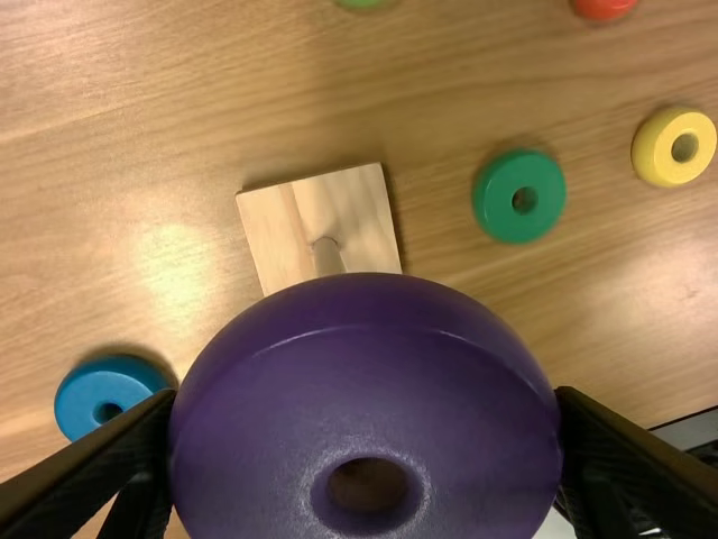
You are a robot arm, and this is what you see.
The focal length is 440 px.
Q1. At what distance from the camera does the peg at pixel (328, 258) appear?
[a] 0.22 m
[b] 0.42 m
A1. [a] 0.22 m

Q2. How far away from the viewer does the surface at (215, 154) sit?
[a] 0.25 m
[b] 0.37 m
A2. [a] 0.25 m

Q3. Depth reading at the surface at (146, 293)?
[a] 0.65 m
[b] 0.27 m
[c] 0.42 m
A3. [b] 0.27 m

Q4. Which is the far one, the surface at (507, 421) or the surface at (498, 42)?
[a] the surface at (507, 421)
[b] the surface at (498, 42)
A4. [b] the surface at (498, 42)

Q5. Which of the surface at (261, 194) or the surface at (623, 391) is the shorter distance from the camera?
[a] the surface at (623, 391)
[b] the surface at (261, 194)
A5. [b] the surface at (261, 194)

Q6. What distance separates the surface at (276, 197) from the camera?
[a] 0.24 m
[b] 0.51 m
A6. [a] 0.24 m

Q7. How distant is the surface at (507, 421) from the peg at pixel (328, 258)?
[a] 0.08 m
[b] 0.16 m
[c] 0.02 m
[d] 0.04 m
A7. [b] 0.16 m

